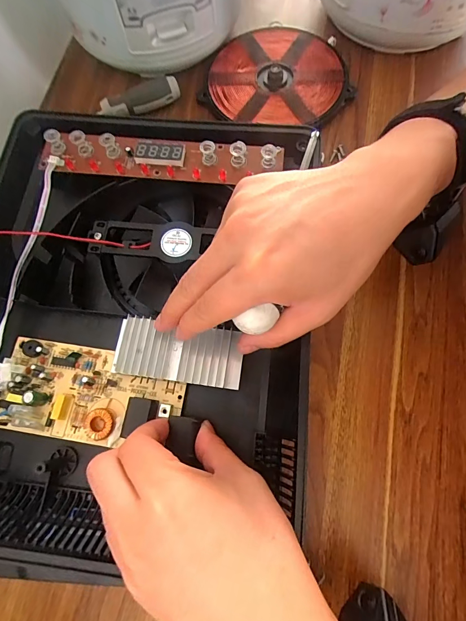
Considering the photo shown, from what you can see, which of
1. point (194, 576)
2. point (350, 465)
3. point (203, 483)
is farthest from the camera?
point (350, 465)

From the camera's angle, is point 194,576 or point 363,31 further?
point 363,31

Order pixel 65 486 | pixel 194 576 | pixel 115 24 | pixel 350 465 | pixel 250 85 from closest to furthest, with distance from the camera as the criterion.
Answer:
pixel 194 576, pixel 65 486, pixel 350 465, pixel 115 24, pixel 250 85

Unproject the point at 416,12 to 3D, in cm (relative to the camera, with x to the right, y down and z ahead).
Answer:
(18.7, -30.5, 34.4)

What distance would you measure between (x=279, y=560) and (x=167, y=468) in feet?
0.23

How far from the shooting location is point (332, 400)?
11.49 inches

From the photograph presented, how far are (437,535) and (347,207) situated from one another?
0.855 ft

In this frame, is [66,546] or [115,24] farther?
[115,24]

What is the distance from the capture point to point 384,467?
27.6 cm

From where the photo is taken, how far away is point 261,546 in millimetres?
163

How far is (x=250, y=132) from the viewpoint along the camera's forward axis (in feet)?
0.97

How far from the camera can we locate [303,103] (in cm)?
37.9

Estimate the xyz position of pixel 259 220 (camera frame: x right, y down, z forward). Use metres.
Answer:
(0.014, -0.048, 0.180)

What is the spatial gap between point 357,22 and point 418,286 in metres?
0.31

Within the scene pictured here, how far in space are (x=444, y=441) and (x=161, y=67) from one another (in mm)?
475

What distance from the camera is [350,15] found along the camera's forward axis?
15.08 inches

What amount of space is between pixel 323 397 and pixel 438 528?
128 millimetres

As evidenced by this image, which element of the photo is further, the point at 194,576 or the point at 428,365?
the point at 428,365

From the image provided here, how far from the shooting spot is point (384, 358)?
11.81 inches

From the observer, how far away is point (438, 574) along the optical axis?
0.25 meters

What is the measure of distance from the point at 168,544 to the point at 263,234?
15.5 cm

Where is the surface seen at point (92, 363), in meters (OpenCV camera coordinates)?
(-0.113, 0.042, 0.272)

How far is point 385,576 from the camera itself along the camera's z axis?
0.837 ft
